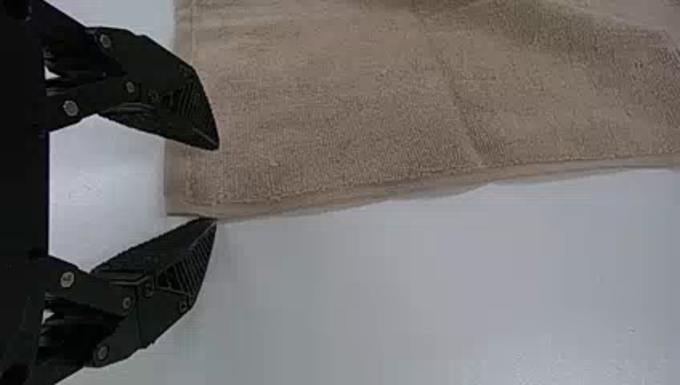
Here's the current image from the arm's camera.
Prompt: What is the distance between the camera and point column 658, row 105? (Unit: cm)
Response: About 26.7 cm.

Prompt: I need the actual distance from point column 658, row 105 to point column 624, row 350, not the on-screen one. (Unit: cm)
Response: About 19.8 cm.

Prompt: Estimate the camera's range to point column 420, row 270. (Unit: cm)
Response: About 19.2 cm.

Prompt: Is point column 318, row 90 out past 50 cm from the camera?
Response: No.

